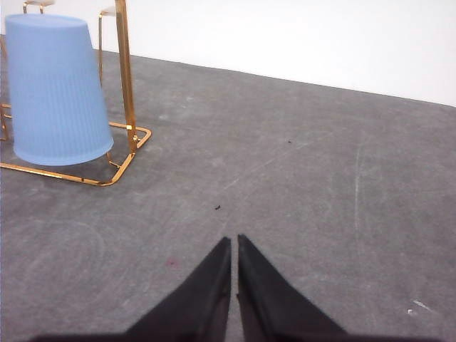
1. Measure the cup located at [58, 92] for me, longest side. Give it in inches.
Somewhere around 4.6 inches.
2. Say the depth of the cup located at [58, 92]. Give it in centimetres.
Maybe 24.8 centimetres.
